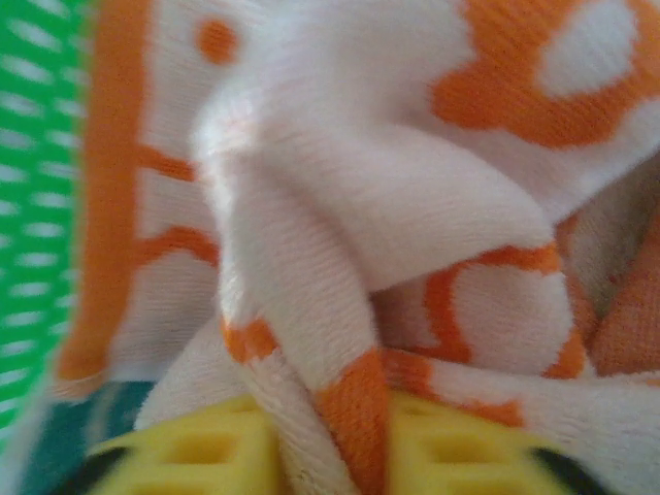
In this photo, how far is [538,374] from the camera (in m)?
0.081

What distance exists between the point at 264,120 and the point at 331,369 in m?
0.043

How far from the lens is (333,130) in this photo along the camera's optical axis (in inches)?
2.63

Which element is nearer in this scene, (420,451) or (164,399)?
(420,451)

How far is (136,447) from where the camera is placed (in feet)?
0.211

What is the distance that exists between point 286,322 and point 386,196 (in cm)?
2.7

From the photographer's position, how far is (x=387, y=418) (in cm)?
7.2

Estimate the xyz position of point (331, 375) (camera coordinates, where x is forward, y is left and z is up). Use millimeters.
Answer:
(69, 0, -21)

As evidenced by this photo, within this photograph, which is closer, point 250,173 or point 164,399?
point 250,173

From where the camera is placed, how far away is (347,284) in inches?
2.77

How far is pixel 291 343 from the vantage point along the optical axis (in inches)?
2.74

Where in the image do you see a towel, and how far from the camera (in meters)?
(330, 206), 0.067 meters

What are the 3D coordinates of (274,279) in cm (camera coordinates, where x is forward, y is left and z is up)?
(6.8, 0.9, -0.5)

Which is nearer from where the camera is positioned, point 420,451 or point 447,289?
point 420,451

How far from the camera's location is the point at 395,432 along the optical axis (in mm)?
70

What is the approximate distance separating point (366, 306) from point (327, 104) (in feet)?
0.117

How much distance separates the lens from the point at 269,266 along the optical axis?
0.222 feet
